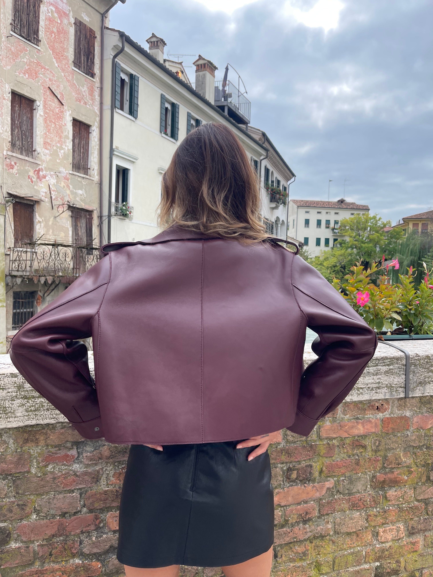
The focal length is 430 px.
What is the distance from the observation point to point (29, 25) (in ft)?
40.6

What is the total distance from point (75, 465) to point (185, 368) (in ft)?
3.07

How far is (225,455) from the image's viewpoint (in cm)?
114

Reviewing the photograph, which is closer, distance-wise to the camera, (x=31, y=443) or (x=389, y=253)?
(x=31, y=443)

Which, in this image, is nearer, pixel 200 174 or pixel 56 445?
pixel 200 174

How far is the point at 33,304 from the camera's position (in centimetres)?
1319

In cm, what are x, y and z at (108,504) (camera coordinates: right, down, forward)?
(-45, 89, 175)

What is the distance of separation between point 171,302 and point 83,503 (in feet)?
3.68

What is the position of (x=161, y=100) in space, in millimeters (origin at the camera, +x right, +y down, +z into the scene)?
(-2133, -7236, 16344)

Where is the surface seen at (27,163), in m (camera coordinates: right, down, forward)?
(-5.54, -3.67, 12.48)

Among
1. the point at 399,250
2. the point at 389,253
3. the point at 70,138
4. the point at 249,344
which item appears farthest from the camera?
the point at 389,253

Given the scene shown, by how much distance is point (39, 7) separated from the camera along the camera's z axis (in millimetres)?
12609

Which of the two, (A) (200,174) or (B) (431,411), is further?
(B) (431,411)

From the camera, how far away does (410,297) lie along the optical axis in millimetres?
2510

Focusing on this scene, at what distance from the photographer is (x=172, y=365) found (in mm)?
1079

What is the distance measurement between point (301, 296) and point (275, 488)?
118 cm

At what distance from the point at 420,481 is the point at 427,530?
0.84ft

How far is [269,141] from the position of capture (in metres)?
26.3

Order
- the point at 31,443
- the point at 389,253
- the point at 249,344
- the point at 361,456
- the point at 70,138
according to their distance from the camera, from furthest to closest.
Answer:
the point at 389,253 → the point at 70,138 → the point at 361,456 → the point at 31,443 → the point at 249,344

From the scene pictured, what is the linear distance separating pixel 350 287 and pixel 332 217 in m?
71.7

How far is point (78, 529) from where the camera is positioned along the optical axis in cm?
171

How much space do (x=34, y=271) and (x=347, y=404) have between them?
482 inches

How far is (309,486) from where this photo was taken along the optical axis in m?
1.97
